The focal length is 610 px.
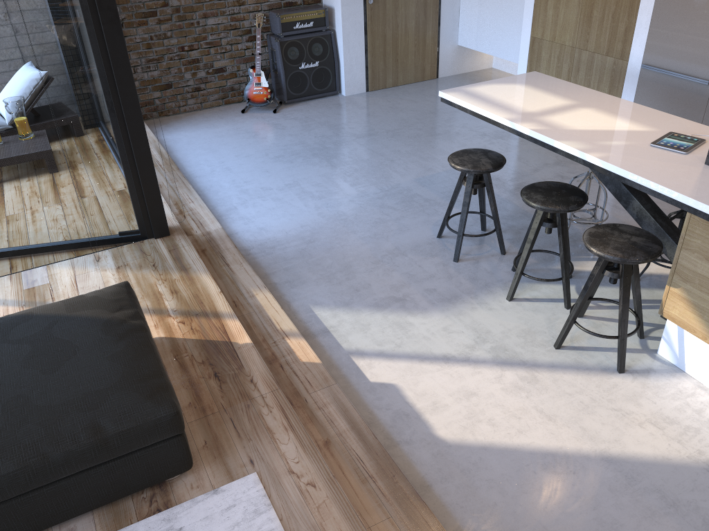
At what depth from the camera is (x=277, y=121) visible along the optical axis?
6.41 m

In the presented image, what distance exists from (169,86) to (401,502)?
553 centimetres

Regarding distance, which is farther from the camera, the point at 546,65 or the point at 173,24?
the point at 173,24

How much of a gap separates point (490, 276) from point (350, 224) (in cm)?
115

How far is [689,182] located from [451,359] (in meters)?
1.38

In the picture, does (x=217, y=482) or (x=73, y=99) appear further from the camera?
(x=73, y=99)

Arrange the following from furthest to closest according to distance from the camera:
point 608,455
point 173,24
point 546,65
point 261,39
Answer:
point 261,39
point 173,24
point 546,65
point 608,455

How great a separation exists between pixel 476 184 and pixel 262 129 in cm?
307

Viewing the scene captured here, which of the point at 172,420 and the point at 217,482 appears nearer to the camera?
the point at 172,420

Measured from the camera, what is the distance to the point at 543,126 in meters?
3.41

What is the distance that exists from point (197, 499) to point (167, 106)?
17.4 ft

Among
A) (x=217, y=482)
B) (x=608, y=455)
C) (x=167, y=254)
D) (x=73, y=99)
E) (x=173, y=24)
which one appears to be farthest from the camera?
(x=173, y=24)

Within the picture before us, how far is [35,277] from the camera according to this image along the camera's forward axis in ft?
11.9

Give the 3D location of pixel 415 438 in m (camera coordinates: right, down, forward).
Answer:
(0.27, 0.73, 2.74)

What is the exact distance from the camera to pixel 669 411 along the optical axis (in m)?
2.82

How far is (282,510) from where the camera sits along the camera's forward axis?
222 centimetres

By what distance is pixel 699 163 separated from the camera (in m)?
2.92

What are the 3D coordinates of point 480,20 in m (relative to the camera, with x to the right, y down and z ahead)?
(1.43, -2.88, 6.94)

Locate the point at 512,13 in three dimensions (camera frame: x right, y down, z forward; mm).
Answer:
(1661, -2760, 6473)

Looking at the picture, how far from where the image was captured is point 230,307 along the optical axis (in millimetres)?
3300

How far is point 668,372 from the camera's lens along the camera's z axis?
3035mm

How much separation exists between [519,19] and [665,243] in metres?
4.03

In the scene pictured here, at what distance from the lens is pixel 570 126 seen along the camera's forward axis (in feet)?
11.1
